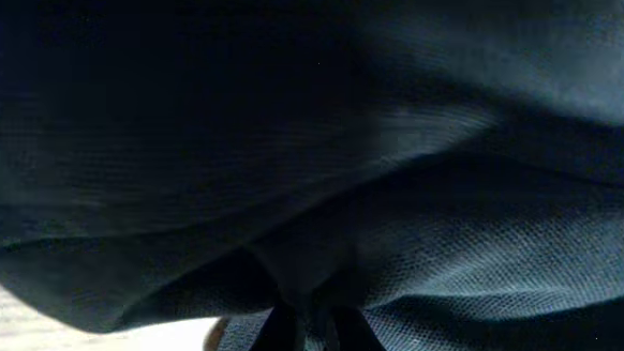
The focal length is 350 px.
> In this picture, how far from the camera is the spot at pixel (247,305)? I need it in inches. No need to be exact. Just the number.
4
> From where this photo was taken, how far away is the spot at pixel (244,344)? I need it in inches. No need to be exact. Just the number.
4
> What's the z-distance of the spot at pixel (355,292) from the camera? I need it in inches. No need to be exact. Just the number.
4
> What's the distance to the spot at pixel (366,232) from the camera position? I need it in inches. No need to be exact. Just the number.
4
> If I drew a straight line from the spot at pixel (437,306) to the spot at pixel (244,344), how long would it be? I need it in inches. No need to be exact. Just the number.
2
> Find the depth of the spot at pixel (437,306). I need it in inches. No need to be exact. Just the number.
4
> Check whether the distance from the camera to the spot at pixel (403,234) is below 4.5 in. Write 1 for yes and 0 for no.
1
